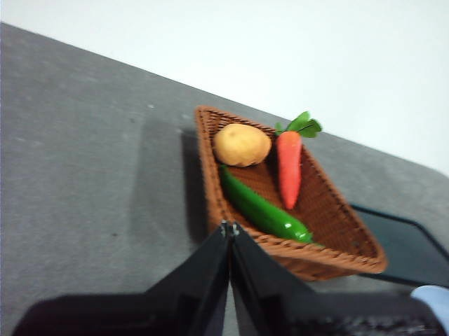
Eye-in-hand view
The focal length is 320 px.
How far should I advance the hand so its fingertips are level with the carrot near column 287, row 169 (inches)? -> Close to 12.3 in.
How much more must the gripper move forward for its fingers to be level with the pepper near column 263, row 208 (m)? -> The pepper near column 263, row 208 is 0.201 m ahead.
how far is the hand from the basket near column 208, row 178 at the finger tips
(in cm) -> Something like 18.1 cm.
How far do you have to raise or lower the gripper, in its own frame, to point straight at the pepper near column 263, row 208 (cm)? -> Move 9.5 cm down.
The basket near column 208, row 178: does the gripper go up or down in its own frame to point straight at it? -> It's down in the gripper's frame.
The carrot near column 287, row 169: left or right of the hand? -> The carrot near column 287, row 169? right.
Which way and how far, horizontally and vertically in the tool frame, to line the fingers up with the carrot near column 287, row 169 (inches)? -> Move the gripper 3.3 in to the right and 3.5 in down.
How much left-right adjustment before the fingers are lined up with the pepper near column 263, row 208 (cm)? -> Close to 3.8 cm to the right.
